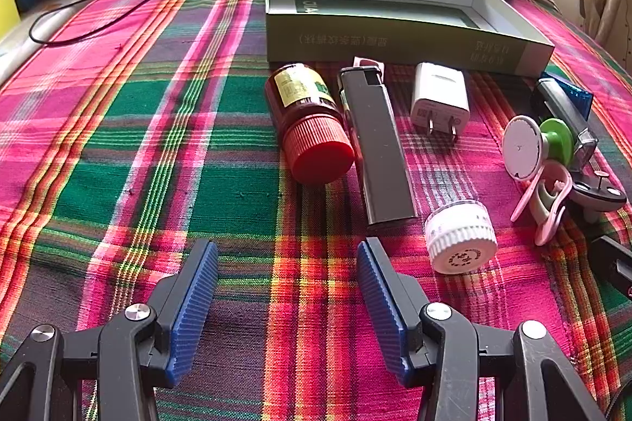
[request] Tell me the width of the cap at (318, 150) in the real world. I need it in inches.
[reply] Around 1.0 inches.
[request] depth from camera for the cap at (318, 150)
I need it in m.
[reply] Around 0.130 metres.
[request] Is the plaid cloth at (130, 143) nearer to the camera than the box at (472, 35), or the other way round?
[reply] The plaid cloth.
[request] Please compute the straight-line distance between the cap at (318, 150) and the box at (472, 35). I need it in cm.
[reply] Around 16.4 centimetres.
